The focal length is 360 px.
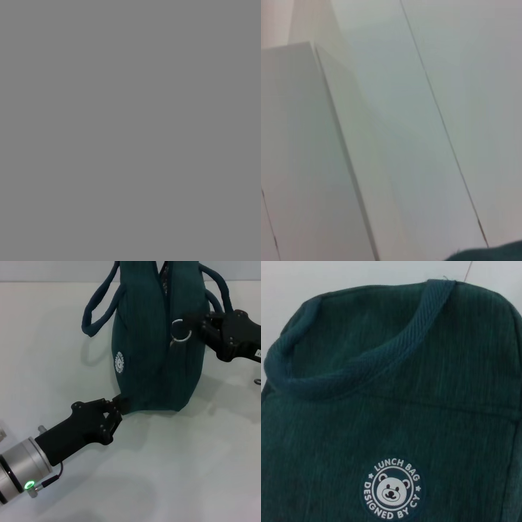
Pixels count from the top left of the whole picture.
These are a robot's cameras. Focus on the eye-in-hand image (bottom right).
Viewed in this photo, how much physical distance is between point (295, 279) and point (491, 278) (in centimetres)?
42.0

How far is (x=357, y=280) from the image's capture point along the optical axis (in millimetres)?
492

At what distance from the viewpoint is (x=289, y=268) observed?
0.42 meters

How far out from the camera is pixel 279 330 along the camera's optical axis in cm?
44.1

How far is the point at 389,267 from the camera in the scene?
524 millimetres

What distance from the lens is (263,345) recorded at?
0.43 meters

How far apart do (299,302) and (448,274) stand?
0.940ft

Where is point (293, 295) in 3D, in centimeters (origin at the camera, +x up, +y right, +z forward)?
(11.6, -11.9, 43.8)

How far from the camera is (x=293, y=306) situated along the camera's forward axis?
0.44m

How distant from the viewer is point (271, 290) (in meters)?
0.42

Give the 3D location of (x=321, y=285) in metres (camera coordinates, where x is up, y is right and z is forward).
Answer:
(0.135, -0.089, 0.458)

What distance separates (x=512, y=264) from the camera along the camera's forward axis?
74.4cm

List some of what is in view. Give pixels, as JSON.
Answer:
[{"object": "round badge", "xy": [393, 491]}]
